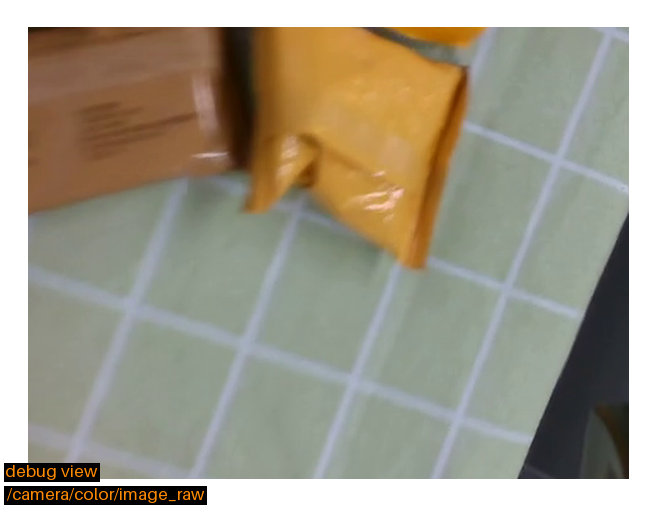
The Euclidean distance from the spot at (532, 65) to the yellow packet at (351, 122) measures 0.080 m.
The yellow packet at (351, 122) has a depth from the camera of 0.235 m.
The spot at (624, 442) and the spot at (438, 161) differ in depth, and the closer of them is the spot at (624, 442).
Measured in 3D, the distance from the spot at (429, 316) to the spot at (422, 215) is 0.039 m.
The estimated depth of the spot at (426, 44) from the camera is 0.262 m.
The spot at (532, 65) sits 0.272 m from the camera.
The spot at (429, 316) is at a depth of 0.271 m.
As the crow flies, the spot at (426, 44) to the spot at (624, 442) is 0.191 m.
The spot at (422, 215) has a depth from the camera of 0.255 m.
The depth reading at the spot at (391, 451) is 0.272 m.
